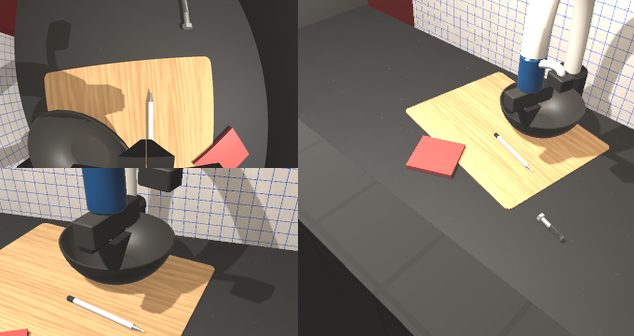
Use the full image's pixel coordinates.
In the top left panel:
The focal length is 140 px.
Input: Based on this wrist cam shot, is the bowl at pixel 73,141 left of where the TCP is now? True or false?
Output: True
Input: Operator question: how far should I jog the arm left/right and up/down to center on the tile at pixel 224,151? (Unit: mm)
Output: Right 153 millimetres and down 76 millimetres
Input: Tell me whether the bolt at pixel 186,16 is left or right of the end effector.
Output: Right
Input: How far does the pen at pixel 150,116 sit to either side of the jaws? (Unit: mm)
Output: Right 7 millimetres
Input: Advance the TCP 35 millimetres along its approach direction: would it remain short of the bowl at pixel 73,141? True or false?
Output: True
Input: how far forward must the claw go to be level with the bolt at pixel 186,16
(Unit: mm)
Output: 88 millimetres
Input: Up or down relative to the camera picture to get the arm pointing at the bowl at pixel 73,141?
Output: Down
